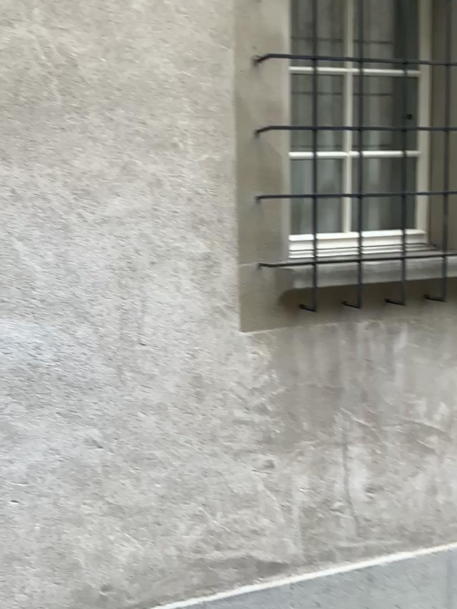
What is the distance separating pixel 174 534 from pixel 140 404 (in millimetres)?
415

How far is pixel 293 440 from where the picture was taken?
246 centimetres

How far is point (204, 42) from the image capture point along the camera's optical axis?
219cm

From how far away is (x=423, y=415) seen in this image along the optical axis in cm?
264

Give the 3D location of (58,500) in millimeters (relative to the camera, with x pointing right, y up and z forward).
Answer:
(-468, -542, 2159)

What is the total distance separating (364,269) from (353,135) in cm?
46

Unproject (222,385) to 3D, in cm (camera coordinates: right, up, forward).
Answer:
(-2, -24, 233)

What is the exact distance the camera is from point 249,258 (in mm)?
2321

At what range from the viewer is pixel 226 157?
88.4 inches

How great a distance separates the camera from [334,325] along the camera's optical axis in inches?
97.4

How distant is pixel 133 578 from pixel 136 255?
95 cm

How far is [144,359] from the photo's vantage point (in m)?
2.22

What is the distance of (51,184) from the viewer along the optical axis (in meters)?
2.05

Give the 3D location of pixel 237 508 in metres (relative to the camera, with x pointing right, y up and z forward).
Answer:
(0.03, -0.62, 2.40)

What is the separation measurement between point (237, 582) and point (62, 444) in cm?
74

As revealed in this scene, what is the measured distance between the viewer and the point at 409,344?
2576 mm

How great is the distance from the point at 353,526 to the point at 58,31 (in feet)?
5.76
